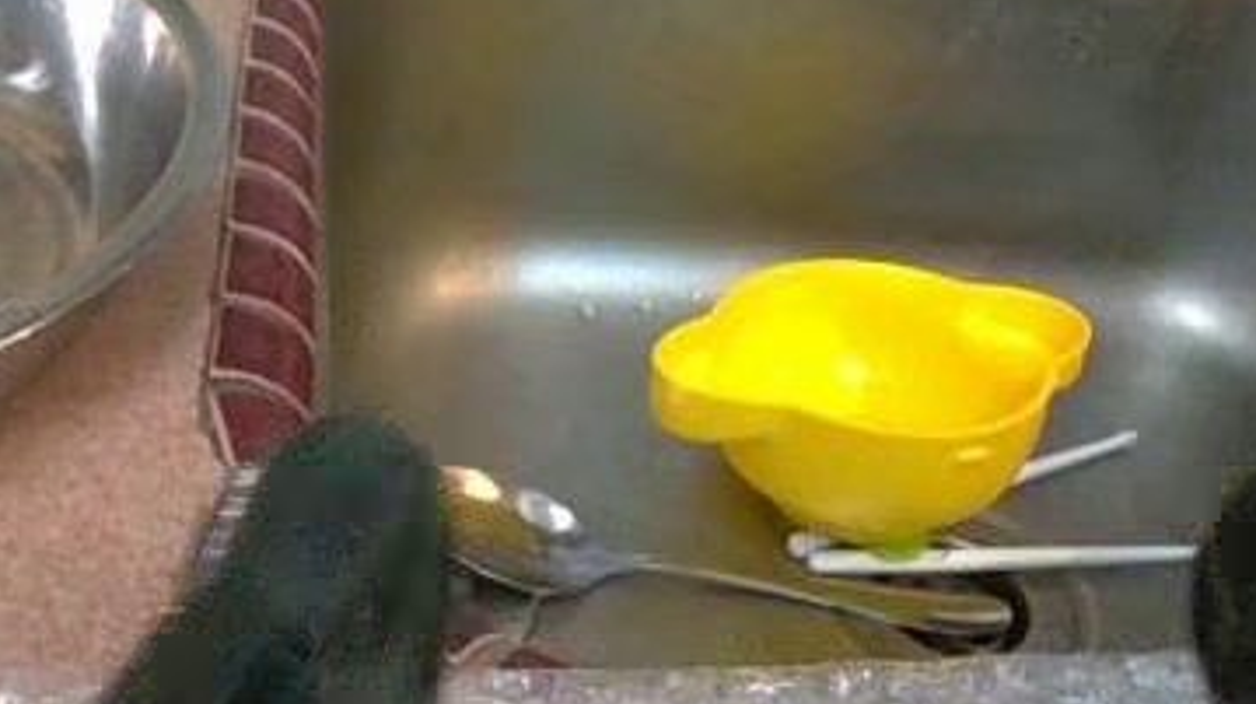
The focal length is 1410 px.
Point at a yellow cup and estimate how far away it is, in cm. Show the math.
Location: (865, 380)
Endpoints: (650, 360), (1042, 436)
Size in the image = sqrt((1042 - 650)**2 + (436 - 360)**2) = 399 px
Real size ~ 11.6 cm
Depth = focal length * real size / size in the image = 1410 * 11.6 / 399 = 41.0 cm
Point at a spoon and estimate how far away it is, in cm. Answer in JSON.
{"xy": [648, 565], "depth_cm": 40.6}
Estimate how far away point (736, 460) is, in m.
0.414
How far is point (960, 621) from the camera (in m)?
0.429
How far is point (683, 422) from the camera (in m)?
0.400
